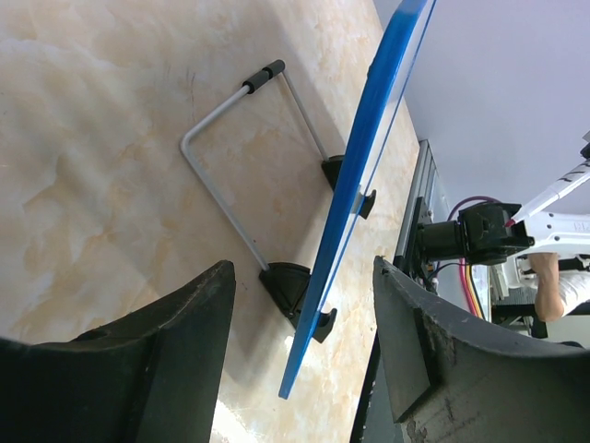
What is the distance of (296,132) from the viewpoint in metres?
0.324

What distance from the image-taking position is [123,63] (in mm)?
185

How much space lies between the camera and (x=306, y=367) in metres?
0.283

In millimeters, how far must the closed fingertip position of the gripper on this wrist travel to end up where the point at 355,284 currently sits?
244

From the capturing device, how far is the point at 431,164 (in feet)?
2.625

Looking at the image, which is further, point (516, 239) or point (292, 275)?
point (516, 239)

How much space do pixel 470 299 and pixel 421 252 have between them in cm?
42.2

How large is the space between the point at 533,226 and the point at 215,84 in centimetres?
48.0

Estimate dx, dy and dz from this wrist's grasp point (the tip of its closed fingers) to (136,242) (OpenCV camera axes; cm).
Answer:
(-8.1, -0.9, 2.7)

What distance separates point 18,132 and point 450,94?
0.747 meters

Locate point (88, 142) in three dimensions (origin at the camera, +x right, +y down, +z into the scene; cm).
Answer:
(-9.7, -3.6, 16.3)

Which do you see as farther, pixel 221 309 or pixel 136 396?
pixel 221 309

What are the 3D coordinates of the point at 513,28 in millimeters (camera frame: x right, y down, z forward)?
(373, -339, 622)

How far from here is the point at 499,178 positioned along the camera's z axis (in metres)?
0.804

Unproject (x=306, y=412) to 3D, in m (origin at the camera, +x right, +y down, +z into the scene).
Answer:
(0.005, 0.145, 0.274)

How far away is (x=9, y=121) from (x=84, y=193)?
0.037 m

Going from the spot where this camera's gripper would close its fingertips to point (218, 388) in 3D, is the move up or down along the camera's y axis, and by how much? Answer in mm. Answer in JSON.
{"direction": "down", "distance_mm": 37}

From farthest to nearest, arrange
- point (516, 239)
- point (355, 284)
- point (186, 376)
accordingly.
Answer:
point (516, 239) > point (355, 284) > point (186, 376)

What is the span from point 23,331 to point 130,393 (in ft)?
0.331

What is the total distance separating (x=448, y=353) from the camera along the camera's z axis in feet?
0.223

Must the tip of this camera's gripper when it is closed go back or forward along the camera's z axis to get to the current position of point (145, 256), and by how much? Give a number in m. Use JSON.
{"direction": "forward", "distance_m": 0.030}

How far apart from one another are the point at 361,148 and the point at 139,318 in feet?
0.226

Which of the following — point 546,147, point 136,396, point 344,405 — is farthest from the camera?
point 546,147

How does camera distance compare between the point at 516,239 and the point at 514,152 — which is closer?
the point at 516,239

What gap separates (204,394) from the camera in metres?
0.106

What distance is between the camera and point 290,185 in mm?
303

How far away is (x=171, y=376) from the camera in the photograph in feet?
0.264
